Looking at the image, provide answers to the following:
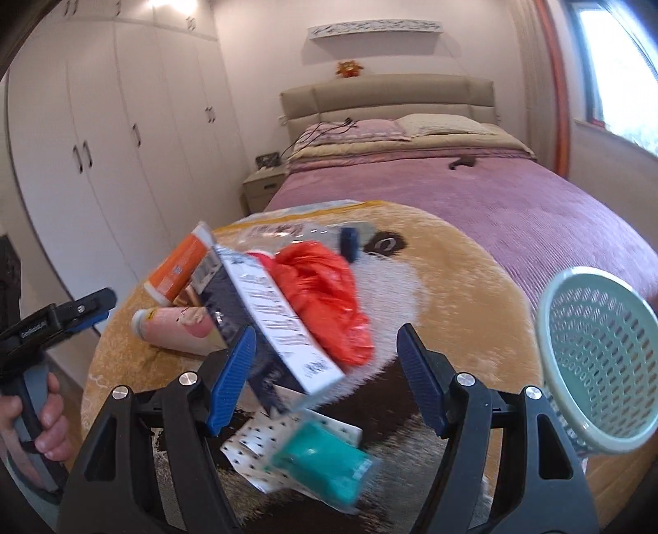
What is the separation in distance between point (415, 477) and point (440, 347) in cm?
10.6

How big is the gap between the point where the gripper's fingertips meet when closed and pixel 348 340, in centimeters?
5.8

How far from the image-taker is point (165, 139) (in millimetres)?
1126

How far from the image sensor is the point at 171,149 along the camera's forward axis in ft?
3.91

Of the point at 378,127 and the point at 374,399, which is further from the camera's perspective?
the point at 378,127

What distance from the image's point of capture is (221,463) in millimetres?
136

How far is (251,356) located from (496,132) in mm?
1984

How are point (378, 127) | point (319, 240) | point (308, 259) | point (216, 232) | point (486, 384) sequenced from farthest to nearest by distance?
point (378, 127), point (216, 232), point (319, 240), point (308, 259), point (486, 384)

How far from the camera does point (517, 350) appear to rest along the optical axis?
0.521 ft

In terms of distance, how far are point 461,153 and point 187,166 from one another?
5.686ft

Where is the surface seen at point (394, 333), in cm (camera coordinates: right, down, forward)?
(5.6, 5.7, 20.8)

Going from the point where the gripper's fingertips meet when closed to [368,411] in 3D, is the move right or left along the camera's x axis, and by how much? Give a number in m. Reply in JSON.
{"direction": "right", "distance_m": 0.027}

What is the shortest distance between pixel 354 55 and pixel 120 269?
2.26 meters

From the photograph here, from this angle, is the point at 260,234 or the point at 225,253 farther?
the point at 260,234

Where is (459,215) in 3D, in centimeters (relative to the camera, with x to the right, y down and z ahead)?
(41.4, -16.5, 72.0)

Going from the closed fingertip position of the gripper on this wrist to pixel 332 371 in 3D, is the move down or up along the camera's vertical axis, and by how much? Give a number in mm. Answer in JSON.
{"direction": "down", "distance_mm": 31}

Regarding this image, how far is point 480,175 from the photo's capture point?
3.316 ft

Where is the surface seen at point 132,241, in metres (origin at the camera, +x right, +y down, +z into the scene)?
(-0.938, -0.124, 0.935)

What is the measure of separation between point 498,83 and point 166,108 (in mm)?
2678

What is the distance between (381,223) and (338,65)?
210.7cm

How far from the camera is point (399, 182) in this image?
1038 millimetres

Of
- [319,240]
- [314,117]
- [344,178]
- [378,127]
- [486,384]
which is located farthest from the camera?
[314,117]

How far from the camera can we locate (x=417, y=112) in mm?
1649

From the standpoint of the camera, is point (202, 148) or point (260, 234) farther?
point (202, 148)

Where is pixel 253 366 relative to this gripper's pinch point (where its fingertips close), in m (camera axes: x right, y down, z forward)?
(-0.047, 0.024, 0.014)

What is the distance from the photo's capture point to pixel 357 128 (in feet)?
4.75

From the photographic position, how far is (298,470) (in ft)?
0.35
